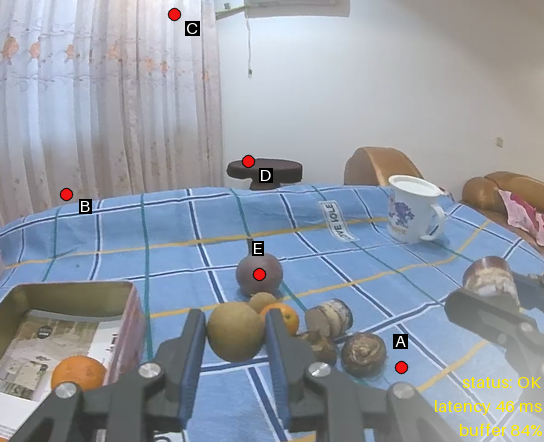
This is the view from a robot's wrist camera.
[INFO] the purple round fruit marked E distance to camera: 0.27 m.
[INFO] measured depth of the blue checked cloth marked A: 0.19 m.
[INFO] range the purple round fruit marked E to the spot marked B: 1.17 m.
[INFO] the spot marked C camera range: 1.56 m.
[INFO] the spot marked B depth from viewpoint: 1.00 m.
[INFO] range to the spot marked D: 2.34 m.
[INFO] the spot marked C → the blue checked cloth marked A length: 2.30 m.
